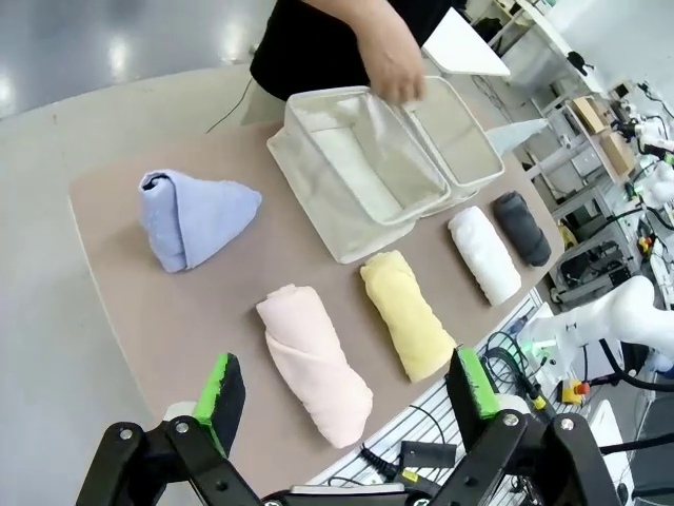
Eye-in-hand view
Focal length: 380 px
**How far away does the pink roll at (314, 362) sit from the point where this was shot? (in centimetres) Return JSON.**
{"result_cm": 52.9}

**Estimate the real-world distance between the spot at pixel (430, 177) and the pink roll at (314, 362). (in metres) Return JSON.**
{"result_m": 0.399}

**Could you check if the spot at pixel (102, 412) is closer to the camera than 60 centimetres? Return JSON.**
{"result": false}

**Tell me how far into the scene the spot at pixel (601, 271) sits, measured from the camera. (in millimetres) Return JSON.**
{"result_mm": 2250}

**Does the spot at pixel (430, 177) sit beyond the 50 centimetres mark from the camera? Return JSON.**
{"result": true}

